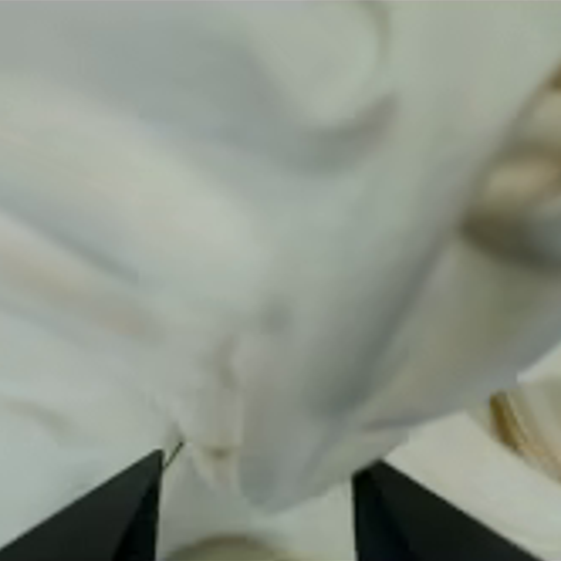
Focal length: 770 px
Input: Is the camera closer to pixel (x=346, y=464) than to pixel (x=370, y=515)? True or false?
Output: False.
Input: Along the viewing direction, how far away is pixel (x=420, y=501)? Reply in plain English.
Output: Relative to the camera, pixel (x=420, y=501) sits at a depth of 159 millimetres.
Input: Give me the direct distance from pixel (x=370, y=515) to pixel (x=109, y=508). Reply in plain English.
Output: Pixel (x=109, y=508) lies at a distance from pixel (x=370, y=515) of about 60 millimetres.
Input: Work out how far pixel (x=109, y=508) is from the camera's viewpoint. Reply in plain English.
Output: Pixel (x=109, y=508) sits 150 millimetres from the camera.
Input: Between pixel (x=72, y=528) and pixel (x=528, y=542), which is nearer the lens? Reply in plain English.
Output: When pixel (x=528, y=542) and pixel (x=72, y=528) are compared by distance to the camera, the closer is pixel (x=72, y=528).
Input: In the actual world, pixel (x=72, y=528) is how far from pixel (x=346, y=464)? Reply in plain English.
Output: Pixel (x=346, y=464) lies at a distance from pixel (x=72, y=528) of about 129 millimetres.
Input: what depth is pixel (x=109, y=522) at
Reply in plain English.
Output: The camera sees pixel (x=109, y=522) at a depth of 144 millimetres.
